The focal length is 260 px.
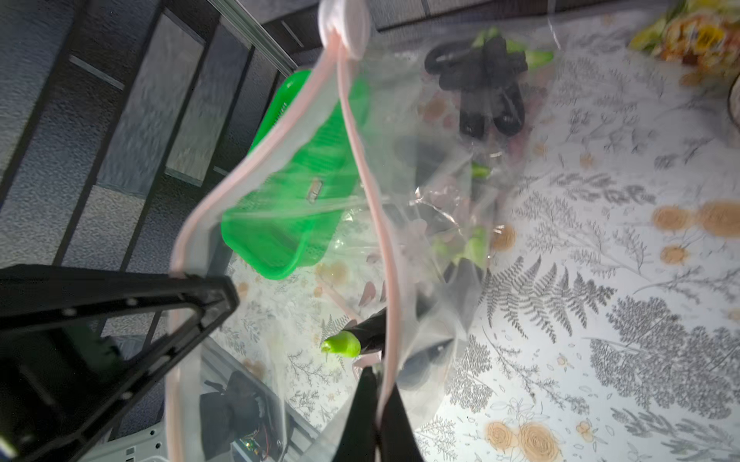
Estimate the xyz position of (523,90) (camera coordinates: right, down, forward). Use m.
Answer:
(0.238, -0.211, 0.410)

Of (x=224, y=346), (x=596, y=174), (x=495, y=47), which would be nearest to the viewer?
(x=596, y=174)

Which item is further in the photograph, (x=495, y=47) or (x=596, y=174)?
(x=495, y=47)

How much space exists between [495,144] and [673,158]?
0.200 meters

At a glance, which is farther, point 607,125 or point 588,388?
point 607,125

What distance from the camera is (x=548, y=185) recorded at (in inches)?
14.34

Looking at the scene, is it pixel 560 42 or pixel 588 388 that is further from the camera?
pixel 560 42

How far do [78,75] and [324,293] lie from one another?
21.94 inches

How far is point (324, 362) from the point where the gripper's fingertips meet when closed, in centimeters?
41.7

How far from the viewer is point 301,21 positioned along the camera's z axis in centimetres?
61.0

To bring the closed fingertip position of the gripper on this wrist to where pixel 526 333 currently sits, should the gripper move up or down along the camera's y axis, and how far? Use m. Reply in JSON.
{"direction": "down", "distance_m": 0.071}

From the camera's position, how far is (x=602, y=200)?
0.330 metres

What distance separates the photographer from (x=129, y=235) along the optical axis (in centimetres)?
54.6

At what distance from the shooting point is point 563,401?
303 millimetres

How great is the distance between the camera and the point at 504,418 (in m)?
0.325

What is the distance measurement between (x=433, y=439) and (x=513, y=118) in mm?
441

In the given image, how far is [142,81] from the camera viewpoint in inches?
20.44

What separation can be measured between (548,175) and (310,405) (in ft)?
1.705

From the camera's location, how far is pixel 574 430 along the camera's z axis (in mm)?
292

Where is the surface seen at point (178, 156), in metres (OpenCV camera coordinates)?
(-0.448, -0.164, 0.593)

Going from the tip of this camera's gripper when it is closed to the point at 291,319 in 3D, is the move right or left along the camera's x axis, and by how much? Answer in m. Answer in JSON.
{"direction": "left", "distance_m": 0.168}

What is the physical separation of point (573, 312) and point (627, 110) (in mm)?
259

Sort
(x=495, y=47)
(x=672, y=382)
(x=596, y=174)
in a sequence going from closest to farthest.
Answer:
(x=672, y=382)
(x=596, y=174)
(x=495, y=47)

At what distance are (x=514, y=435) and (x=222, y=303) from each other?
37.2 cm

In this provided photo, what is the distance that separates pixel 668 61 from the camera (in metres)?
0.331

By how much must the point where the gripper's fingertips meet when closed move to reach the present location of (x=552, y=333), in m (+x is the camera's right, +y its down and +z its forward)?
(0.222, 0.066, 0.228)

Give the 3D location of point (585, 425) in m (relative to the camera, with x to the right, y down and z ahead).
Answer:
(0.237, 0.201, 0.289)
